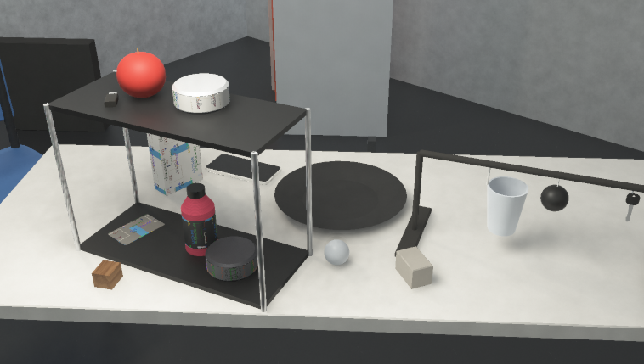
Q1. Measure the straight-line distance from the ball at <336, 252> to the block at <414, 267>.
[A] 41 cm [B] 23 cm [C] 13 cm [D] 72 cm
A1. C

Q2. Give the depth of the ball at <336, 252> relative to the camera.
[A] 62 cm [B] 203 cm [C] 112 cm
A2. C

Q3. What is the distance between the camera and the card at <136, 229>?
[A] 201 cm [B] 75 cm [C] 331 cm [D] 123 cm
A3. D

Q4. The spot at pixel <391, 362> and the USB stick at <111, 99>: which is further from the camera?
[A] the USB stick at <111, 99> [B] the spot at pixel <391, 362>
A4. B

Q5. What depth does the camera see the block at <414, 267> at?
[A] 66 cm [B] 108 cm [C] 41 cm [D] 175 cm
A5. B

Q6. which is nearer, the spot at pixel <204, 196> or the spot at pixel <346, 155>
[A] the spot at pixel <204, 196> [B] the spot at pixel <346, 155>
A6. A

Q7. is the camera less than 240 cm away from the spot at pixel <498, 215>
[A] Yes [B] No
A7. A

